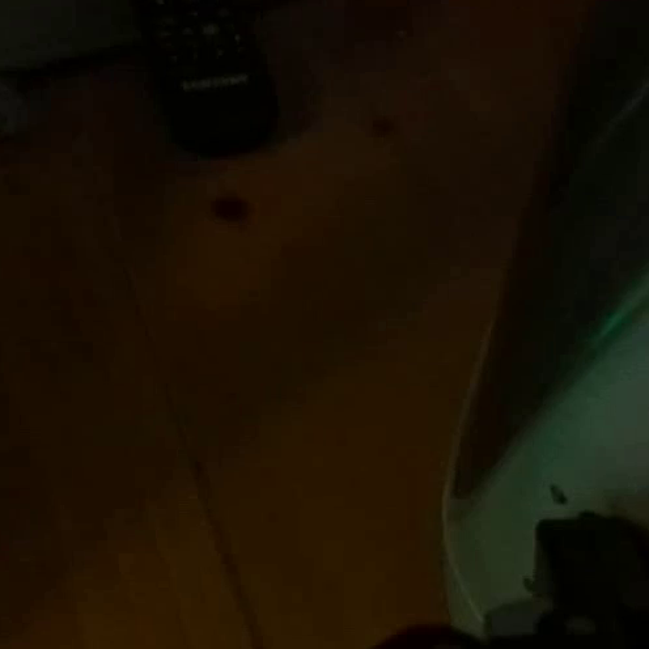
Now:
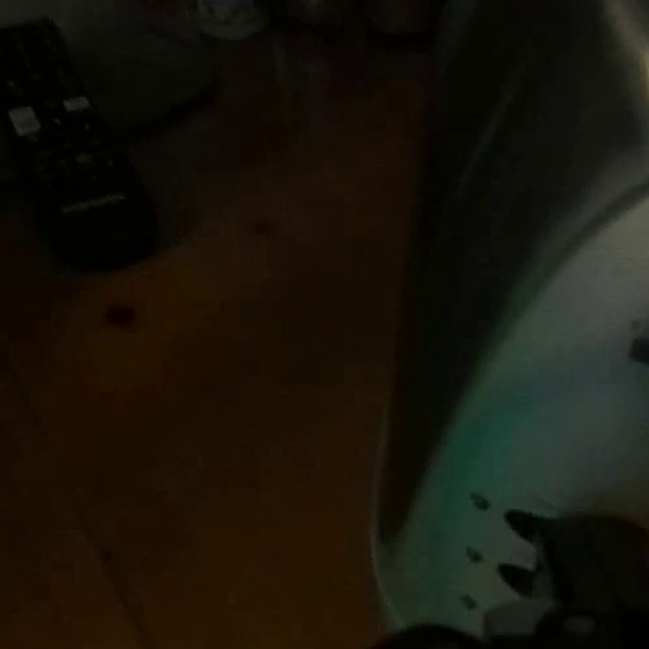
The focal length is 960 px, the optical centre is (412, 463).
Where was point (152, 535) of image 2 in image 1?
[241, 448]
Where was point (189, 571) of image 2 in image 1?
[274, 490]
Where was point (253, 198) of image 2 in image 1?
[379, 92]
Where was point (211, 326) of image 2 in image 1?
[321, 230]
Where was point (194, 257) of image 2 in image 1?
[311, 151]
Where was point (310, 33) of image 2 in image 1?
out of view
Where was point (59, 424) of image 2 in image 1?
[159, 317]
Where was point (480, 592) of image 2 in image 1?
hidden
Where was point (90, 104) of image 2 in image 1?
out of view
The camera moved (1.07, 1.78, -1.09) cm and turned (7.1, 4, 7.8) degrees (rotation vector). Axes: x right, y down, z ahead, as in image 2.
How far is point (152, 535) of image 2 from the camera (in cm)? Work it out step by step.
Same point in image 1: (241, 448)
Lens distortion: small
Without the rotation = (241, 448) rotated by (-7.1, -4, -7.8) degrees = (177, 596)
Shift in y = 596 − 535 = 61 px
Pixels from centre = 596 − 463 = 133 px
Depth = (focal length × move down − pixels from centre × move ahead) ÷ shift = (960 × 1.78 − 133 × (-1.09)) ÷ 61 = (1708.8 − (-144.97)) ÷ 61 = 1853.77 ÷ 61 = 30.4 cm
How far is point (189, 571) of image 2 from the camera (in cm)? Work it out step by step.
Same point in image 1: (274, 490)
Lens distortion: small
Without the rotation = (274, 490) rotated by (-7.1, -4, -7.8) degrees = (216, 635)
Shift in y = 635 − 571 = 64 px
Pixels from centre = 635 − 463 = 172 px
Depth = (focal length × move down − pixels from centre × move ahead) ÷ shift = (960 × 1.78 − 172 × (-1.09)) ÷ 64 = (1708.8 − (-187.48)) ÷ 64 = 1896.28 ÷ 64 = 29.6 cm
